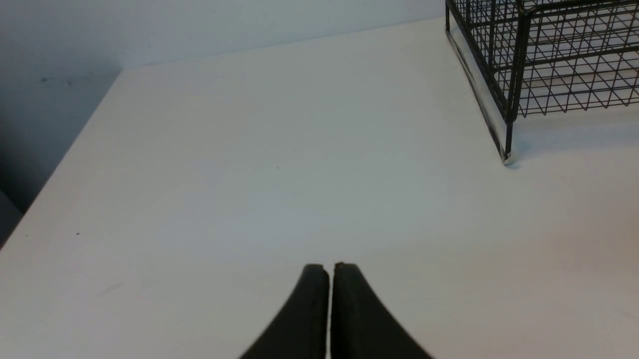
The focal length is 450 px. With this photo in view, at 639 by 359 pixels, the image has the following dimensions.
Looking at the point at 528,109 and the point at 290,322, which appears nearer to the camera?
the point at 290,322

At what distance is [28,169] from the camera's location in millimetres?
722

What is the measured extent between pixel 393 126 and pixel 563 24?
0.711ft

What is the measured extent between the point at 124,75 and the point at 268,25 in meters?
0.202

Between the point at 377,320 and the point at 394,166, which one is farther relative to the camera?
the point at 394,166

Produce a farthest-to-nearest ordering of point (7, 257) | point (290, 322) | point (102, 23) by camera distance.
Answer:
point (102, 23) → point (7, 257) → point (290, 322)

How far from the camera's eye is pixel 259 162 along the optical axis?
0.407 m

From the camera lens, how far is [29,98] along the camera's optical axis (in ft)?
2.086

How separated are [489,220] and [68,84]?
581 millimetres

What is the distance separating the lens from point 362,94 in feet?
1.512

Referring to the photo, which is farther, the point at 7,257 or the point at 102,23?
the point at 102,23

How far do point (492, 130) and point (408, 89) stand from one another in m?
0.108

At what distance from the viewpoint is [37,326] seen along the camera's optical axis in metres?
0.309

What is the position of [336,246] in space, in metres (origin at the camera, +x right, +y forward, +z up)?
(0.011, 0.317, -0.043)

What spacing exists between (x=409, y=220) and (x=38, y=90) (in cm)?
56.9

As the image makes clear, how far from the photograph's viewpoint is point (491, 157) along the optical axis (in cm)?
35.8

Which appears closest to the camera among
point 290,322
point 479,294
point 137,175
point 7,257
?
point 290,322

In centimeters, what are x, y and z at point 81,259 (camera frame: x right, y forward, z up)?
(-18.6, 35.1, -5.8)

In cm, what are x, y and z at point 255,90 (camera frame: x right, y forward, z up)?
(-7.4, 50.6, 10.6)

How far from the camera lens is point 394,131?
1.331 feet

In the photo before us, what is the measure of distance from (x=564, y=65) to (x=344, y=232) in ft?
0.921

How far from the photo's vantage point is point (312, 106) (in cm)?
46.1

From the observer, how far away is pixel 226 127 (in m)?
0.459
